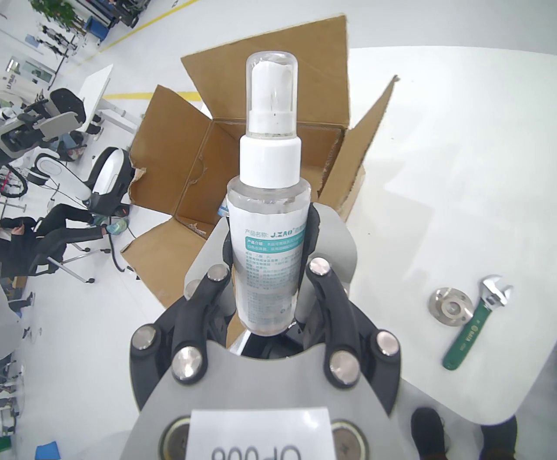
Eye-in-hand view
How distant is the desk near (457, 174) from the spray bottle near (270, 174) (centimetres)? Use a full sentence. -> The actual distance between the spray bottle near (270, 174) and the desk near (457, 174) is close to 40.2 cm.
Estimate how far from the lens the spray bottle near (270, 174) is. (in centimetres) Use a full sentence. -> The spray bottle near (270, 174) appears at a camera distance of 8.8 cm.
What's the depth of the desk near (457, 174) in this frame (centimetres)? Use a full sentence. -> Relative to the camera, the desk near (457, 174) sits at a depth of 32.9 cm.
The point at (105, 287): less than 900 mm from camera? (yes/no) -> no
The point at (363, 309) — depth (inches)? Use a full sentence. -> The camera sees the point at (363, 309) at a depth of 14.5 in.
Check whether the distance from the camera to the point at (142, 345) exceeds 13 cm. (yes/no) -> no
